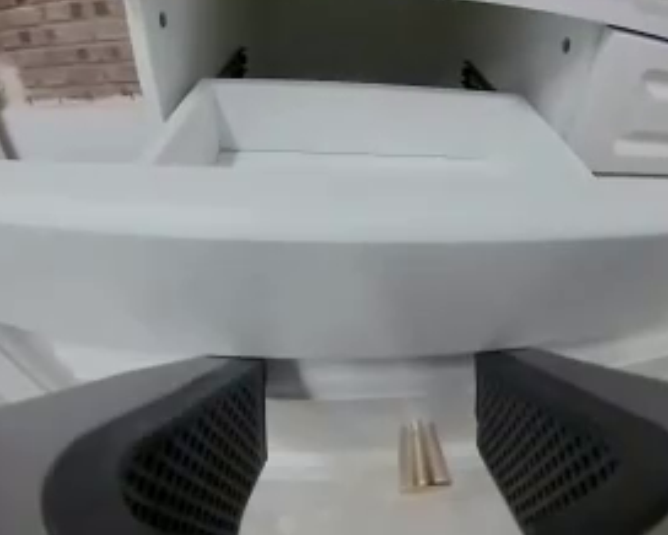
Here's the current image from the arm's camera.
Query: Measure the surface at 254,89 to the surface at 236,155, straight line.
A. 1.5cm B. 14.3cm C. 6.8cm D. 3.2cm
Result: C. 6.8cm
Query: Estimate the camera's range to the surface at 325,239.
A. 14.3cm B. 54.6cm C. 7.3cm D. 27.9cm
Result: C. 7.3cm
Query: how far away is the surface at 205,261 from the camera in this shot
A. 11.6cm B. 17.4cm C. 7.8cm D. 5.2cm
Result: C. 7.8cm
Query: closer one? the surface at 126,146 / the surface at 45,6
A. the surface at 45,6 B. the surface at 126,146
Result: A. the surface at 45,6
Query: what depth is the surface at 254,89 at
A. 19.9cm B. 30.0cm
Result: B. 30.0cm
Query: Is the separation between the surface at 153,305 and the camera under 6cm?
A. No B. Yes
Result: A. No
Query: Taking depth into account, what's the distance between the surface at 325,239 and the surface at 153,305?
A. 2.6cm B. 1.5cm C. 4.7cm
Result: C. 4.7cm
